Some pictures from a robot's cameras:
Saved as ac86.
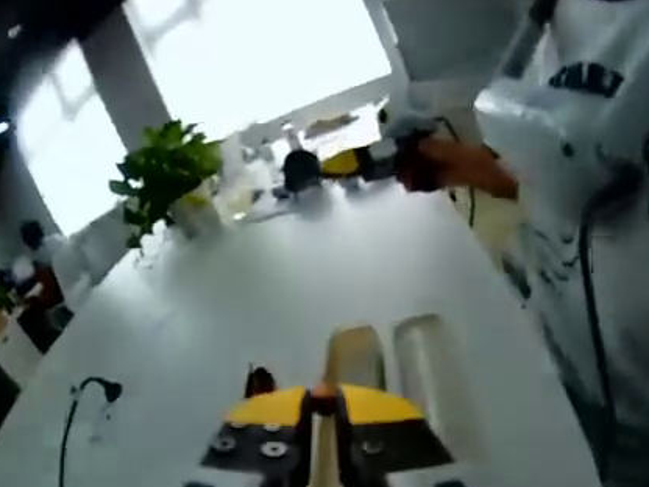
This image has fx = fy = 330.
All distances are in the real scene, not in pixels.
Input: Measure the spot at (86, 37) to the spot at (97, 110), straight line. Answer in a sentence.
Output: Going straight from the spot at (86, 37) to the spot at (97, 110) covers 0.77m.
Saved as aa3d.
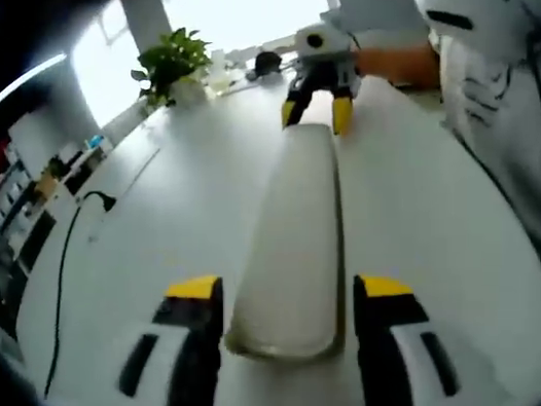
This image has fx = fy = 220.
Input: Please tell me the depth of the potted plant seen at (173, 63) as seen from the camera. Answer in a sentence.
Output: The distance between the lens and the potted plant seen at (173, 63) is 0.69m.
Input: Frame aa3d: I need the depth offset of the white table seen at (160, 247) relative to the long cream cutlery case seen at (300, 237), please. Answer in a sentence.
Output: Relative to the long cream cutlery case seen at (300, 237), the white table seen at (160, 247) is further back by 0.09m.
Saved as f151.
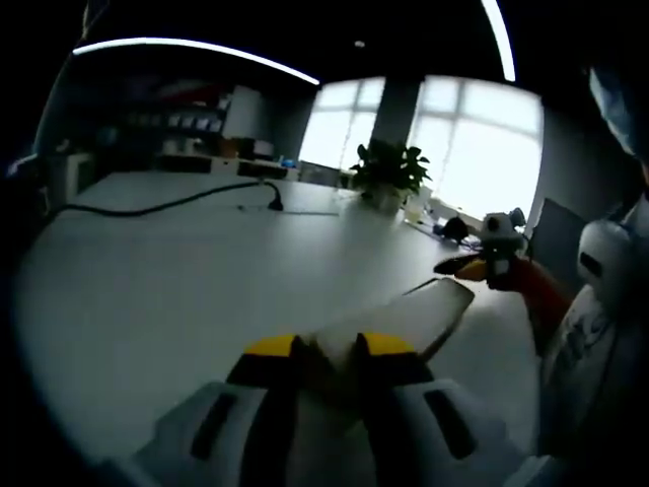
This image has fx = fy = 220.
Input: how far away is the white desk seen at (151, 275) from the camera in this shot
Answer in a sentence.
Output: The distance from the camera to the white desk seen at (151, 275) is 0.15m.
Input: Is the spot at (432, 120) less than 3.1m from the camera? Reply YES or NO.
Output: YES
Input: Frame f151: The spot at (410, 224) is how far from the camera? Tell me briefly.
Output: The spot at (410, 224) sits 0.82m from the camera.
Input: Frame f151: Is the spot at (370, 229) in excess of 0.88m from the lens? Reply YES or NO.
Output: NO
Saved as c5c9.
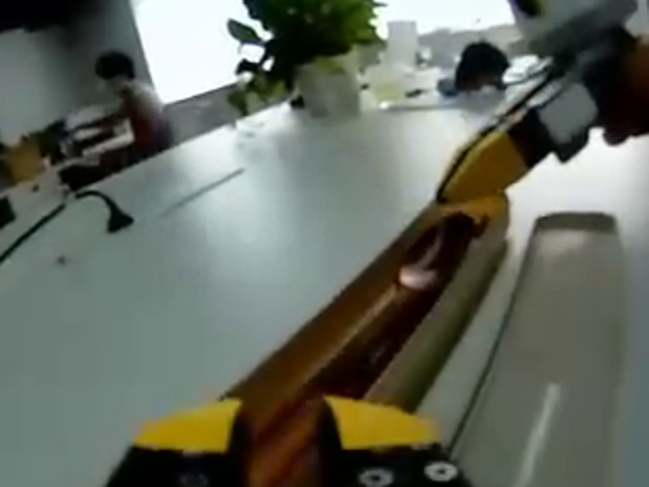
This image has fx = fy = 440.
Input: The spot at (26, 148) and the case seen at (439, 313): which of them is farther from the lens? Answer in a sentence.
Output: Between the spot at (26, 148) and the case seen at (439, 313), the greater distance from the camera belongs to the spot at (26, 148).
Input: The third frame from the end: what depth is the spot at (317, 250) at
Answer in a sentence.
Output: From where the picture was taken, the spot at (317, 250) is about 0.12m away.
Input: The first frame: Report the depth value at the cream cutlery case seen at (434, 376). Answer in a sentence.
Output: Looking through the camera, the cream cutlery case seen at (434, 376) is about 0.27m away.
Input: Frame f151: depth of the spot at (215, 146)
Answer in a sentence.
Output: Looking through the camera, the spot at (215, 146) is about 2.40m away.
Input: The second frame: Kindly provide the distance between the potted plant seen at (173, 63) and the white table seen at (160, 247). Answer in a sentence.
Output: Measured point to point, the potted plant seen at (173, 63) and the white table seen at (160, 247) are 0.83m apart.
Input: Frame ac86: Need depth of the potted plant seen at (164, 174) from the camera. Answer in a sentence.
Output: Relative to the camera, the potted plant seen at (164, 174) sits at a depth of 0.87m.
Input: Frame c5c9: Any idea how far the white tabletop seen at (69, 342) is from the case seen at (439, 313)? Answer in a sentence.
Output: From the white tabletop seen at (69, 342) to the case seen at (439, 313) it is 0.24m.
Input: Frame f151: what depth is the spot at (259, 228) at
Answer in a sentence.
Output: The distance from the camera to the spot at (259, 228) is 0.35m.
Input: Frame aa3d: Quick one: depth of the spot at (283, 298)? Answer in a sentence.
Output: Seen from the camera, the spot at (283, 298) lies at a depth of 0.10m.
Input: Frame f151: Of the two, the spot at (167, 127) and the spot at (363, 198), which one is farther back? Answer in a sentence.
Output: As for the spot at (167, 127) and the spot at (363, 198), the farther away is the spot at (167, 127).
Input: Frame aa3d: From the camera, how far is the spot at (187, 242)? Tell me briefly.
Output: From the lens, the spot at (187, 242) is about 0.21m away.
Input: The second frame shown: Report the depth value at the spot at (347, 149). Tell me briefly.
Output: From the lens, the spot at (347, 149) is about 0.23m away.
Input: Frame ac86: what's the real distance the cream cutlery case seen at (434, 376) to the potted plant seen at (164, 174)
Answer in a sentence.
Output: The potted plant seen at (164, 174) lies at a distance from the cream cutlery case seen at (434, 376) of about 0.90m.
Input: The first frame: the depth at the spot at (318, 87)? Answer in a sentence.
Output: The distance from the camera to the spot at (318, 87) is 2.22m.
